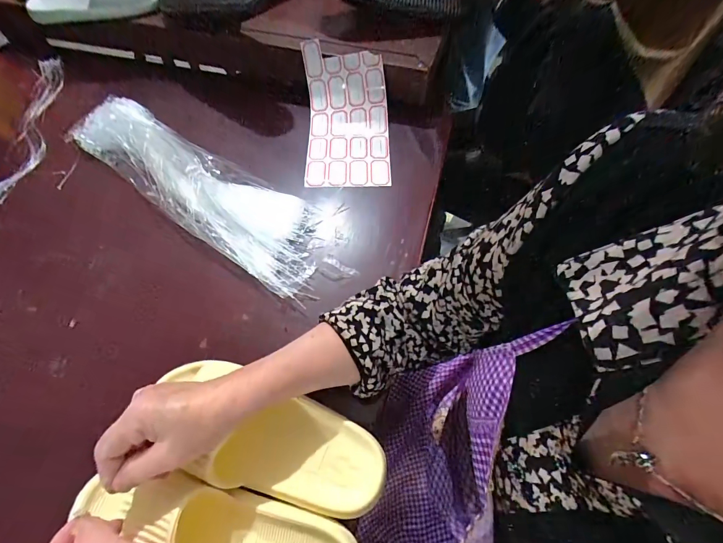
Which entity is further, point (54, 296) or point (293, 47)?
point (293, 47)

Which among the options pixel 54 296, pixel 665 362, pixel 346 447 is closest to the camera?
pixel 665 362

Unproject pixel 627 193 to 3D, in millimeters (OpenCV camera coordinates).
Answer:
(167, -49, 223)

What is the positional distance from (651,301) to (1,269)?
743 mm

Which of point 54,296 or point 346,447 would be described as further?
point 54,296

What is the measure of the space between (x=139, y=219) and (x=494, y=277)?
1.679 ft

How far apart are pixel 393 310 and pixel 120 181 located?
49.7cm

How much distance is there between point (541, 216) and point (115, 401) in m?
0.54

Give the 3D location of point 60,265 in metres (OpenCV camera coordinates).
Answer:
(-0.442, -0.009, 0.520)

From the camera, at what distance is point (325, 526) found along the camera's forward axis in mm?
328

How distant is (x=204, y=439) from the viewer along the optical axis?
0.946ft

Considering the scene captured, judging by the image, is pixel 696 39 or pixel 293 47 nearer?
pixel 696 39

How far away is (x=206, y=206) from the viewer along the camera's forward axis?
1.665ft

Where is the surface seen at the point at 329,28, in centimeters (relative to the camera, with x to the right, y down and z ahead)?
(-6.4, -48.9, 71.4)

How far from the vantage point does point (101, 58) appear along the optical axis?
0.76 metres

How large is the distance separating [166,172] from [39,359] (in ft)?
1.00

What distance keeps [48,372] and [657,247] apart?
2.110 ft

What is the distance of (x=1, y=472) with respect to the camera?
0.41m

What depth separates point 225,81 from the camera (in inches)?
27.31

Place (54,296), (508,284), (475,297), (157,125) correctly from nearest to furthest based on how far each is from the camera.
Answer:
(508,284) → (475,297) → (54,296) → (157,125)

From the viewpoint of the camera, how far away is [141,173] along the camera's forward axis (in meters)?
0.56

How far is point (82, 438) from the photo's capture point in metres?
0.44

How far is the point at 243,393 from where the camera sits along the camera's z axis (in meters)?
0.30
